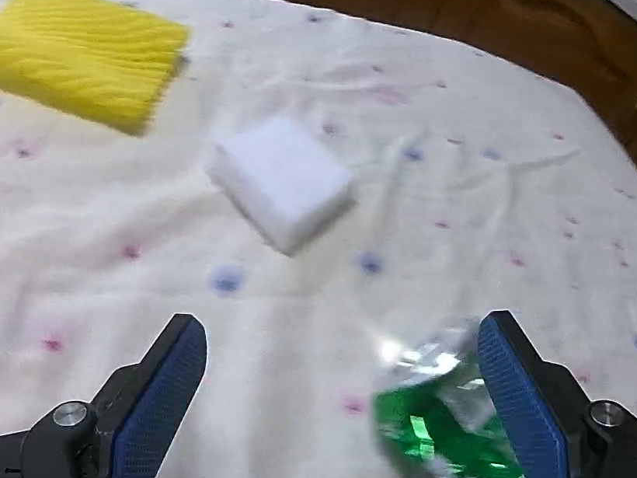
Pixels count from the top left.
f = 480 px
In reality, the white sponge block at 280,177 is 6 cm wide.
The distance between the lens and the white sponge block at 280,177 is 23 cm.
